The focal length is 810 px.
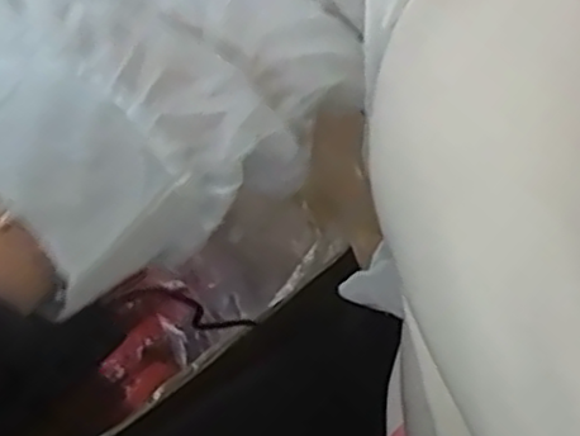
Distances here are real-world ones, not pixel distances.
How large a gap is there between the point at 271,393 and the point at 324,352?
0.046m

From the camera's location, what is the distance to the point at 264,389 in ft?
1.801

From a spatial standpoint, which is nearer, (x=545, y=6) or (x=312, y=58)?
(x=545, y=6)

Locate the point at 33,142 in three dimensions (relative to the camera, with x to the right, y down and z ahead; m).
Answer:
(-0.071, -0.021, 0.243)

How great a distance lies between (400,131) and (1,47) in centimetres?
12.5

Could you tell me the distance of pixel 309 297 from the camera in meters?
0.616

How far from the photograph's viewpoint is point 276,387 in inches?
21.63

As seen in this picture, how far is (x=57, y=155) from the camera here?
245 mm

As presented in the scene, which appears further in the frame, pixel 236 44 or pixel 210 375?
pixel 210 375

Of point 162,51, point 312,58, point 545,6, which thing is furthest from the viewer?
point 312,58

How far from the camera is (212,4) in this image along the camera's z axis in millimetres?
283

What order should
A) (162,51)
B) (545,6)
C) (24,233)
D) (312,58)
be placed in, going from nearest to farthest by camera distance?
(545,6), (24,233), (162,51), (312,58)

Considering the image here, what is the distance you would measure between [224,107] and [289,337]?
13.09 inches

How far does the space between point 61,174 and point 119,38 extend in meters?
0.045

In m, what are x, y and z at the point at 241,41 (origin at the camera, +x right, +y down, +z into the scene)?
(-0.016, -0.060, 0.289)

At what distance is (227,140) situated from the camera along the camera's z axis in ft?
0.908

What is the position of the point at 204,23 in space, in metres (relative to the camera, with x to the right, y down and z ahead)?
(-0.027, -0.064, 0.281)

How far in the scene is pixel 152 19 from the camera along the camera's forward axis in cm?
27.1

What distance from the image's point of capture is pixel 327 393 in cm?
55.3

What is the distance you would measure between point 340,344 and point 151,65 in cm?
33.6

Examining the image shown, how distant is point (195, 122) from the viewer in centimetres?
27.2

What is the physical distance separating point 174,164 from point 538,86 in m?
0.129

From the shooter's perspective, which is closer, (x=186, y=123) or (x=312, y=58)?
(x=186, y=123)
